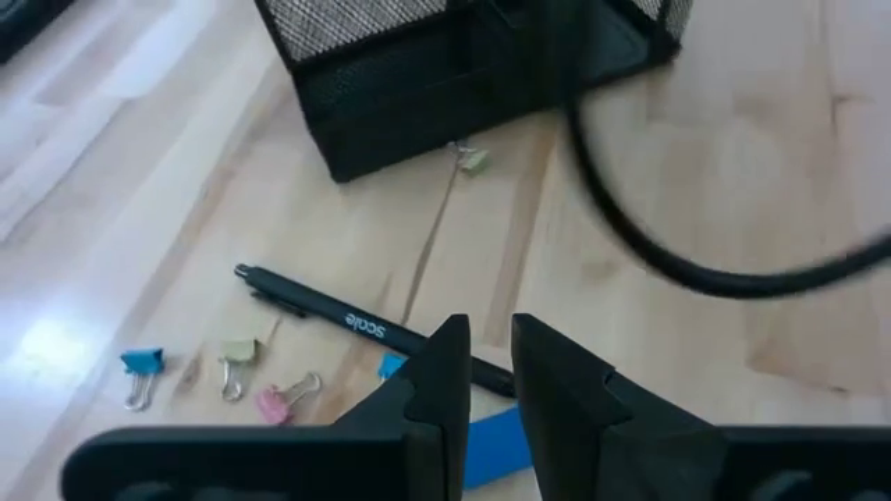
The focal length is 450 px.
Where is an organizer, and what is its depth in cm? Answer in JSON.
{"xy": [415, 71], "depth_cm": 26.9}
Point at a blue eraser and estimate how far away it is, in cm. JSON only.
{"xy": [499, 457], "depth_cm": 15.6}
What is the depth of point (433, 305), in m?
0.194
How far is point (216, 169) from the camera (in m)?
0.252
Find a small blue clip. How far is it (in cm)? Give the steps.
Pixel: (144, 361)
Endpoints: (141, 349), (146, 406)
Size in pixels = √((146 - 141)² + (406 - 349)²) = 57 px
Physical size ≈ 2.4 cm
Distance from the camera = focal length × physical size / size in pixels = 450 × 2.4 / 57 = 18.9 cm
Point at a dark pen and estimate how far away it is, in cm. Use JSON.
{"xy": [280, 291], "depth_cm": 19.8}
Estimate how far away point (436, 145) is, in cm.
23.9
